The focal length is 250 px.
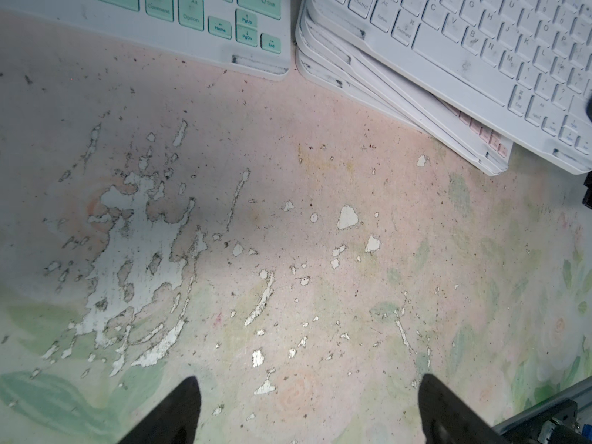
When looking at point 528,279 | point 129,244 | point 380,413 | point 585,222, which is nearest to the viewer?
point 129,244

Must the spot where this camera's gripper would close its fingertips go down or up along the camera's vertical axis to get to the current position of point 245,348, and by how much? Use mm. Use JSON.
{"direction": "down", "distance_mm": 32}

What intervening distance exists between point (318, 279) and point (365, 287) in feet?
0.158

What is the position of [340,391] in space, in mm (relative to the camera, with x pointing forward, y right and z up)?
(211, 40, -139)

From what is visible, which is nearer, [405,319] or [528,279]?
[405,319]

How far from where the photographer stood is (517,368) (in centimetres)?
31.5

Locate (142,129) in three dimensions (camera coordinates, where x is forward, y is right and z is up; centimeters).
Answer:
(15.4, -8.9, 5.0)

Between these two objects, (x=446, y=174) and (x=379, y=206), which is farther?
(x=446, y=174)

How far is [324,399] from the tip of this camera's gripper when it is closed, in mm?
144

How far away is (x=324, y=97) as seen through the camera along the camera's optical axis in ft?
0.640

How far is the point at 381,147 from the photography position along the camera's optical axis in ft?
0.707

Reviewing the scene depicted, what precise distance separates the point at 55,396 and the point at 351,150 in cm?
23.9

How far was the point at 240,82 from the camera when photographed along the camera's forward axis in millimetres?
172

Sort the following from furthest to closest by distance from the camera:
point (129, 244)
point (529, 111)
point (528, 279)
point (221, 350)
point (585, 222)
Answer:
point (585, 222) > point (528, 279) > point (529, 111) > point (221, 350) > point (129, 244)

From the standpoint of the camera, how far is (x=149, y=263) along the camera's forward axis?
0.157 m

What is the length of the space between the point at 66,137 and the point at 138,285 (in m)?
0.084

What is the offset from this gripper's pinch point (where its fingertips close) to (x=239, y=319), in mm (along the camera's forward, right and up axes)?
(84, -46, -11)

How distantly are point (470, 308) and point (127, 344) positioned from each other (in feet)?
1.067

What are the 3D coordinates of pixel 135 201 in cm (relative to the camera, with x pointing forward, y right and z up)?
(15.3, -9.3, 1.1)

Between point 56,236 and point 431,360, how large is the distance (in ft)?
1.051

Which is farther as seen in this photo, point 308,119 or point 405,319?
point 405,319

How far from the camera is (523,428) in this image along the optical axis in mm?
310

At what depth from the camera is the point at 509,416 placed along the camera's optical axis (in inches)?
12.32

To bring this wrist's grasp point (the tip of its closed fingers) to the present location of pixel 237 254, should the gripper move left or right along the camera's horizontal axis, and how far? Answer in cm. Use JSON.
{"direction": "left", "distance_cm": 4.6}

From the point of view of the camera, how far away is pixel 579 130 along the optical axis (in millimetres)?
196

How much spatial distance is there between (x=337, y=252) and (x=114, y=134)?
163 millimetres

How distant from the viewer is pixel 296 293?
0.631ft
